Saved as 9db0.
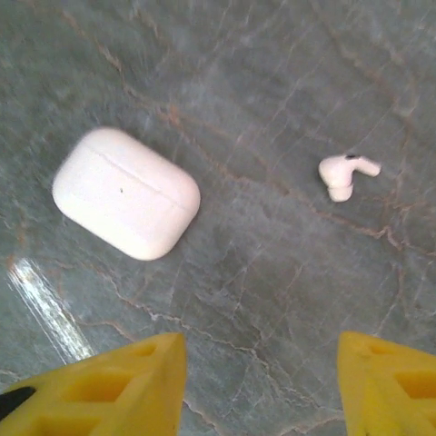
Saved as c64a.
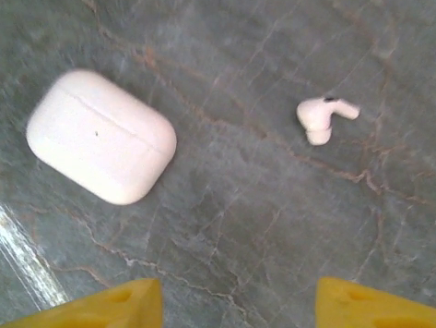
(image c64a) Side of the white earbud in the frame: right.
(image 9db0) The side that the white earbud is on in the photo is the right.
